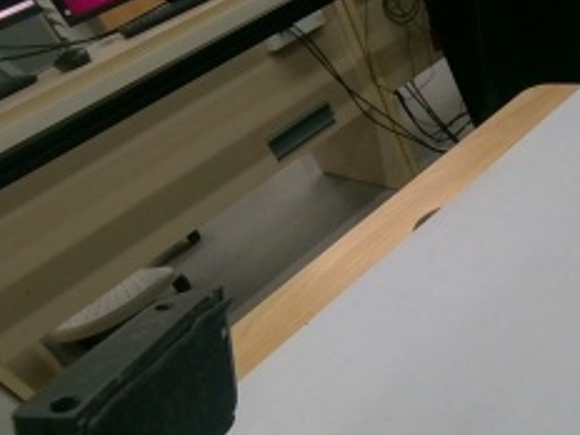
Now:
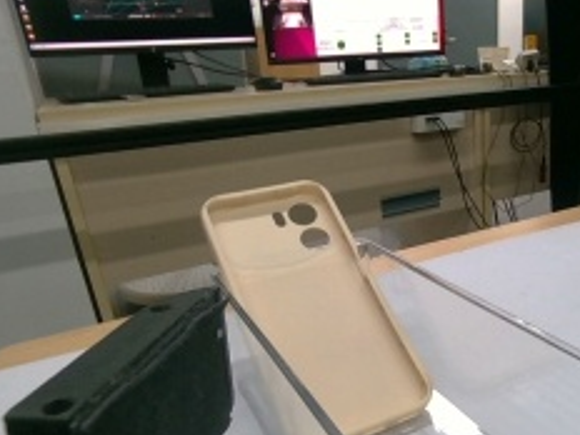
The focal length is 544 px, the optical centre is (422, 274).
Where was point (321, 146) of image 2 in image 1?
[169, 112]
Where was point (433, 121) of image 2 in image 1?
[287, 31]
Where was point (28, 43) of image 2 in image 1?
out of view
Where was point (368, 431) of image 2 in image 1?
out of view
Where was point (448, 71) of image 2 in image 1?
out of view
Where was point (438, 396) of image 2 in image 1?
out of view
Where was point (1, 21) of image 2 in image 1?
out of view
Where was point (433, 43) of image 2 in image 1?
out of view
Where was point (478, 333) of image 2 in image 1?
out of view
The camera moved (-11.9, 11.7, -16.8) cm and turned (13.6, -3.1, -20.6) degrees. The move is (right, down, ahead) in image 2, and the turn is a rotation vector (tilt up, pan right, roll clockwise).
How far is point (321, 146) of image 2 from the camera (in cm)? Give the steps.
Same point in image 1: (169, 112)
Lens distortion: small
With the camera's turn undone = (169, 112) rotated by (-13.6, 3.1, 20.6) degrees = (261, 178)
Shift in x = 261 − 321 = -60 px
Pixels from centre = 261 − 422 = -161 px
Depth = (focal length × move right − pixels from centre × move ahead) ÷ shift = (544 × (-11.9) − (-161) × (-16.8)) ÷ (-60) = (-6473.6 − 2704.8) ÷ (-60) = -9178.4 ÷ (-60) = 153.0 cm
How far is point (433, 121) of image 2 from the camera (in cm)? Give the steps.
Same point in image 1: (287, 31)
Lens distortion: small
With the camera's turn undone = (287, 31) rotated by (-13.6, 3.1, 20.6) degrees = (391, 149)
Shift in x = 391 − 433 = -42 px
Pixels from centre = 391 − 422 = -31 px
Depth = (focal length × move right − pixels from centre × move ahead) ÷ shift = (544 × (-11.9) − (-31) × (-16.8)) ÷ (-42) = (-6473.6 − 520.8) ÷ (-42) = -6994.4 ÷ (-42) = 166.5 cm
